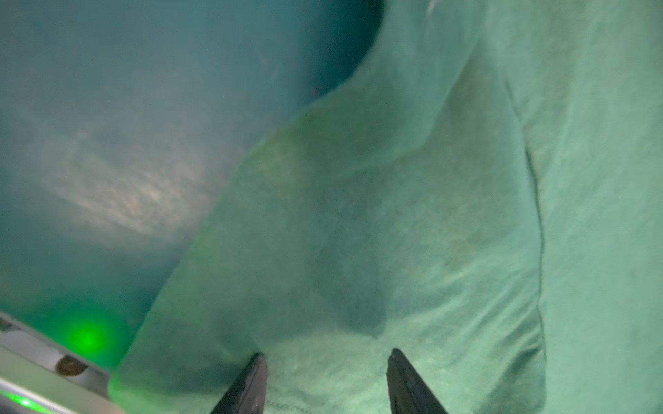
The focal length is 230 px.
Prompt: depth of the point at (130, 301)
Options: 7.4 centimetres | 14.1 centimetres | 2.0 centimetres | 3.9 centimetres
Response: 7.4 centimetres

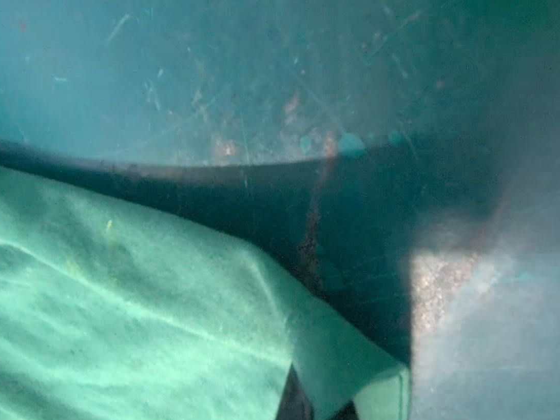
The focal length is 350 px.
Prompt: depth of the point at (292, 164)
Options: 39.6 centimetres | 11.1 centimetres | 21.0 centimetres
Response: 11.1 centimetres

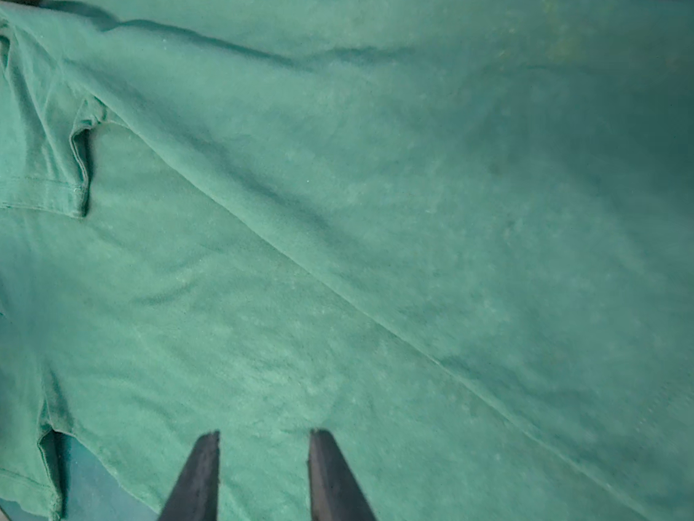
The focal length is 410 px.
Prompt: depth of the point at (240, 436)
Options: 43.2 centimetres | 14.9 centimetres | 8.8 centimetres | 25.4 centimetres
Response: 25.4 centimetres

